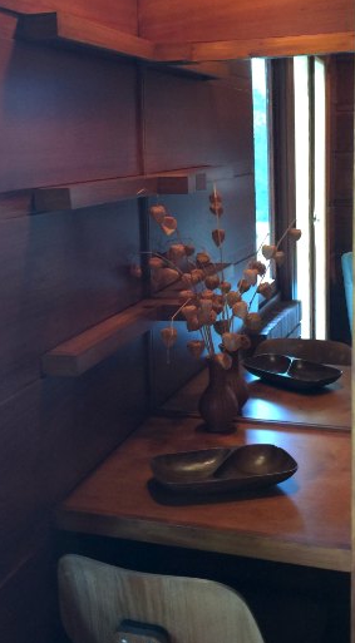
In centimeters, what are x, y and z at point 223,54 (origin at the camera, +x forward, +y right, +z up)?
(167, 10, 56)

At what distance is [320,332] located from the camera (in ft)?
6.32

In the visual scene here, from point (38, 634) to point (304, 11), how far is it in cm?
138

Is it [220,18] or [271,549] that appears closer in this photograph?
[271,549]

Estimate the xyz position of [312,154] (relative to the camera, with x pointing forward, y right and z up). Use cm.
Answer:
(176, 30, 36)

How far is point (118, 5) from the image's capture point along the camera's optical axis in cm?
175

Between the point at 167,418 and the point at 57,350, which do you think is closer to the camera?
the point at 57,350

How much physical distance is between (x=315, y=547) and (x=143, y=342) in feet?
2.40

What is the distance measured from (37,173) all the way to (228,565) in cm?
105

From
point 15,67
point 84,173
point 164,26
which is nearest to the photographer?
point 15,67

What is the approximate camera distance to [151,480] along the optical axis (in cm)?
166

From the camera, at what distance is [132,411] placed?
193 centimetres

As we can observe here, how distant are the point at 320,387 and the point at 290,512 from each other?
564 millimetres

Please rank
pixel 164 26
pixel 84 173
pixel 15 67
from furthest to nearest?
1. pixel 164 26
2. pixel 84 173
3. pixel 15 67

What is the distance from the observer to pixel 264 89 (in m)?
1.87

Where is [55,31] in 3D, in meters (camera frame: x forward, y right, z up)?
(1.30, -0.20, 0.47)

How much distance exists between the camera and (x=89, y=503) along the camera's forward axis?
1581 millimetres

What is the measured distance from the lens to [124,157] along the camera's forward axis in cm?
176

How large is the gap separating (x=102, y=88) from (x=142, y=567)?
1.07 m

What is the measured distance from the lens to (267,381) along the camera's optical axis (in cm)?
209

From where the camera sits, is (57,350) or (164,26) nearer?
(57,350)

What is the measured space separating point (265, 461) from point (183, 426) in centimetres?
34

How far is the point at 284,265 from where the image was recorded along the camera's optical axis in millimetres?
1891
